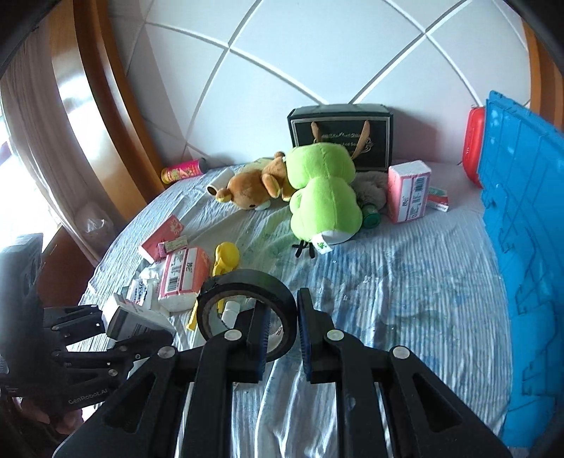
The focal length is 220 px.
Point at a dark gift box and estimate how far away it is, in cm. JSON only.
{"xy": [339, 123], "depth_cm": 48.3}
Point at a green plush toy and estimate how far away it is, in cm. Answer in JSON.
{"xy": [326, 212], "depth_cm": 35.6}
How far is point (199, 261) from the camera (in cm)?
39.8
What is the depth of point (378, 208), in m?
0.422
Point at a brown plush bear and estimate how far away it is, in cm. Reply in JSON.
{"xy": [249, 190], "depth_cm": 46.9}
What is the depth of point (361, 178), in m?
0.429
